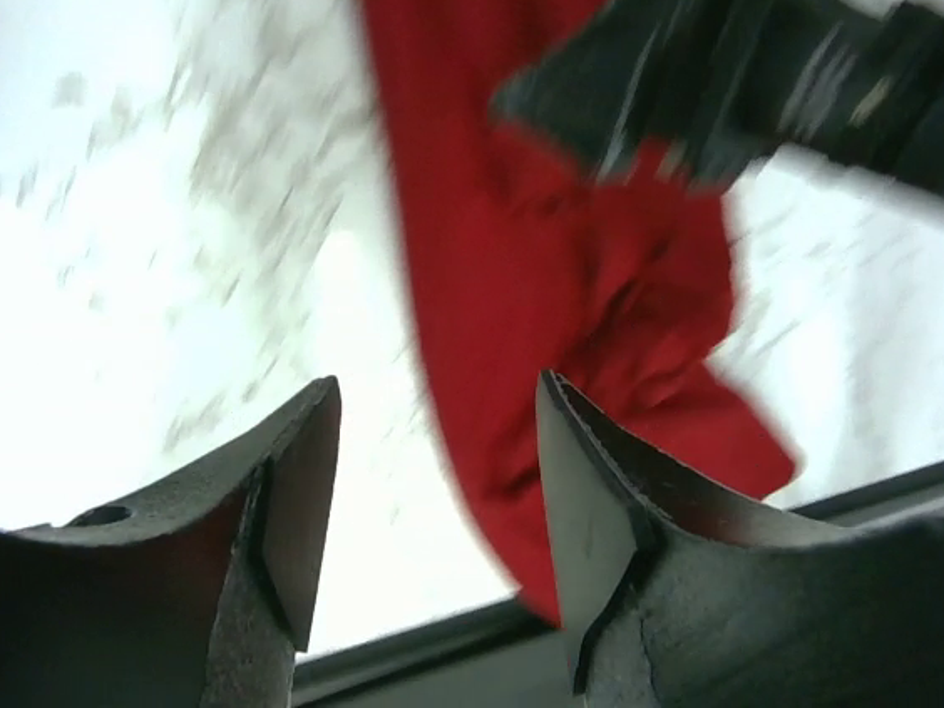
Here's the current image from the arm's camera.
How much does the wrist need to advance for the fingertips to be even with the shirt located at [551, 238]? Approximately 7.5 inches
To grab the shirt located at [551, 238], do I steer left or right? Right
